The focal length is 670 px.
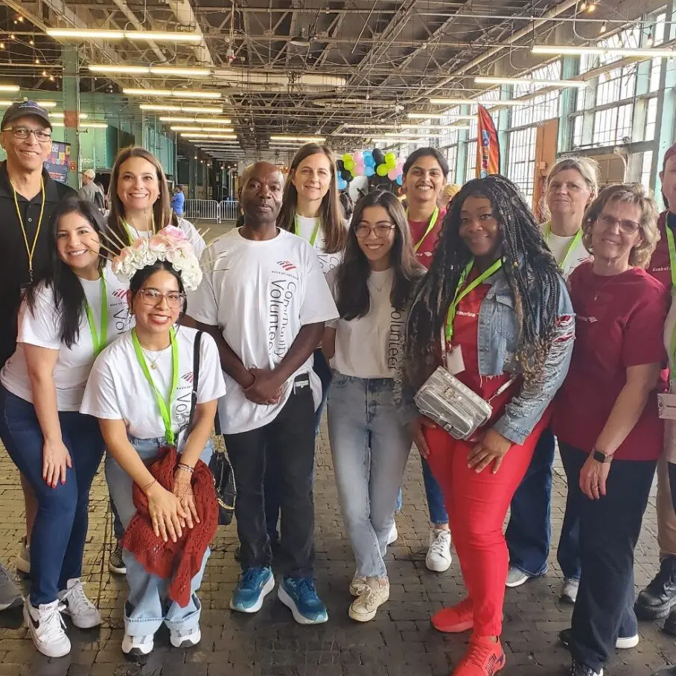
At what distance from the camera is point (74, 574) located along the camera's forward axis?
2.78 metres

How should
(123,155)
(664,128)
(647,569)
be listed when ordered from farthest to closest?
1. (664,128)
2. (647,569)
3. (123,155)

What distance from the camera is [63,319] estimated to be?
240 cm

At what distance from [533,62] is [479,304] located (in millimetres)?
17526

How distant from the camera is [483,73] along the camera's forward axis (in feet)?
63.9

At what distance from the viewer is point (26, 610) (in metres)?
2.63

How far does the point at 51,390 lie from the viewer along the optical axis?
7.88 ft

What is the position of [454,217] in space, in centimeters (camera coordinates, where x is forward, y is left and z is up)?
(257, -44, 46)

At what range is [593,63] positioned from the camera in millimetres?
16643

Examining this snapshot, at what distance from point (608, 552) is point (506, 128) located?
2347 centimetres

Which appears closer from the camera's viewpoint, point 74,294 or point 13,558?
point 74,294

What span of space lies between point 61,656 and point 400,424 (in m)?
1.60

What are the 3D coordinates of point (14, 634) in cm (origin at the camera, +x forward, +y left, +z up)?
(268, 132, -121)

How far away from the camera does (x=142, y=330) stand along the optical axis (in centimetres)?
244

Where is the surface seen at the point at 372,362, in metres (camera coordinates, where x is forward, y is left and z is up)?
(2.76, -0.14, -0.10)

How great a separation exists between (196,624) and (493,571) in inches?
47.0

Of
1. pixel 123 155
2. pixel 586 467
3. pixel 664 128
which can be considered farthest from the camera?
pixel 664 128

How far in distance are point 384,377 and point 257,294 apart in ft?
2.02

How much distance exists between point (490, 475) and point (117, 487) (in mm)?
1410

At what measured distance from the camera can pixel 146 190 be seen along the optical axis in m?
2.82

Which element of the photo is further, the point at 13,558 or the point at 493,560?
the point at 13,558

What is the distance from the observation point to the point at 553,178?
327cm

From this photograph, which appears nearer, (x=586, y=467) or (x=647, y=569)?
(x=586, y=467)
